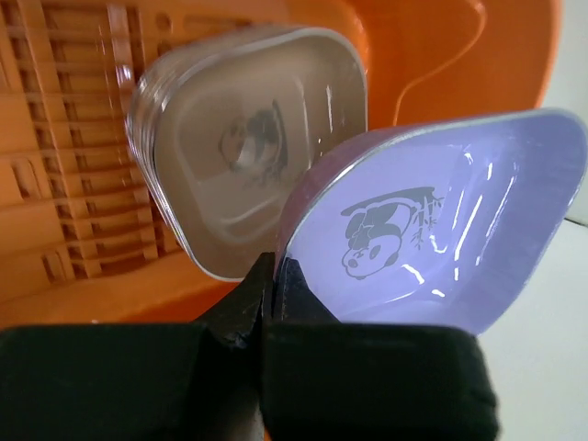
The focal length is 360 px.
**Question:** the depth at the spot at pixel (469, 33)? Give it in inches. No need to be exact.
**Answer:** 9 in

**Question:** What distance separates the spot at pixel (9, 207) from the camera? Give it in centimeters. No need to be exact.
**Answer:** 21 cm

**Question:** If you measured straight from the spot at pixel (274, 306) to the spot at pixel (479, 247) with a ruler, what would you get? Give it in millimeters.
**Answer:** 167 mm

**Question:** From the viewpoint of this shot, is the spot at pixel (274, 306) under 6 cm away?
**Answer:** no

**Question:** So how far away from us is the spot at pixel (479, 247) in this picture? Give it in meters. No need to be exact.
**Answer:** 0.21 m

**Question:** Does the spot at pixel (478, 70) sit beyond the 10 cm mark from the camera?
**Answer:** yes

